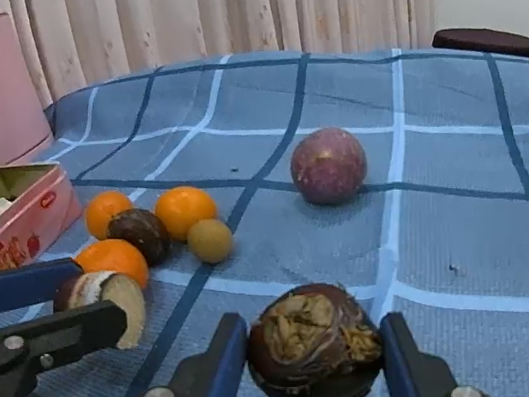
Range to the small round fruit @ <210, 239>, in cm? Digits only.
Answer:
21.7
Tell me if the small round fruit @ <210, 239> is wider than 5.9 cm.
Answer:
no
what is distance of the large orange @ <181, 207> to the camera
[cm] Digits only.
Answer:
23.2
